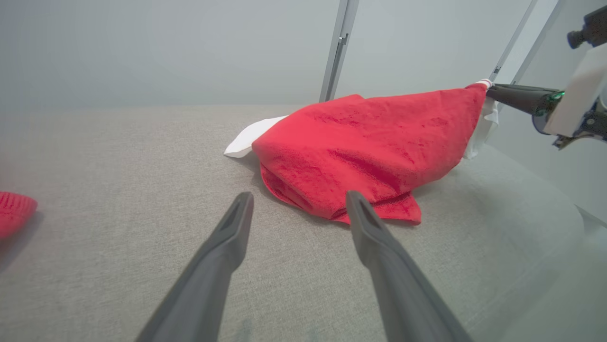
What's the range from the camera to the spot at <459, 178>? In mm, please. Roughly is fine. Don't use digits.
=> three hundred eighty-two millimetres
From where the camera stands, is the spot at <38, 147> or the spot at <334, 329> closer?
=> the spot at <334, 329>
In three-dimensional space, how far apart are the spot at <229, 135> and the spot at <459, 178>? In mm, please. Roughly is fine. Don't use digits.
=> three hundred seventy-three millimetres
